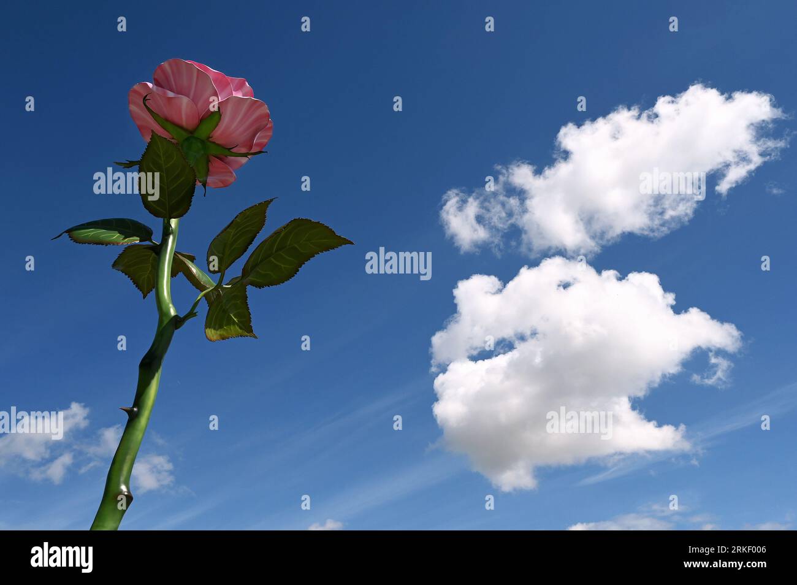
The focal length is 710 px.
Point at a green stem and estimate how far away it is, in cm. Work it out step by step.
Position in the image: (144, 391)
Edge pixels: (108, 528), (178, 219)
Size in the image = sqrt((178 - 108)^2 + (528 - 219)^2) = 317 px
Physical size: about 197.8 cm
Depth = focal length * physical size / size in the image = 710 * 197.8 / 317 = 443.0 cm
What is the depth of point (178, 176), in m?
5.131
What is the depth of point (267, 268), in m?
5.314
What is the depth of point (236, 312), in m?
5.061
